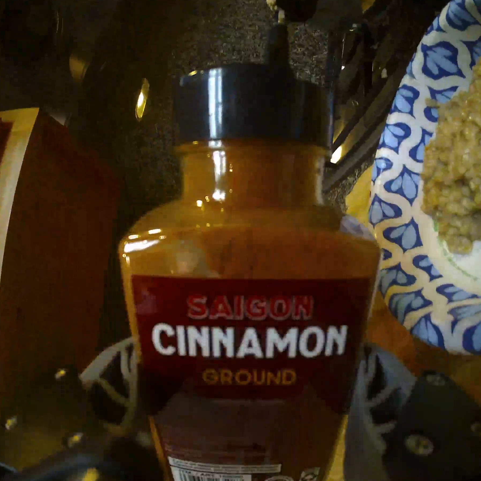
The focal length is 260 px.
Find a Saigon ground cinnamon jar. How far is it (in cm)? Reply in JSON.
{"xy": [249, 291], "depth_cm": 6.8}
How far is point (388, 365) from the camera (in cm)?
8.4
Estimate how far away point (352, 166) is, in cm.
37.2
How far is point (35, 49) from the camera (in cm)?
41.1
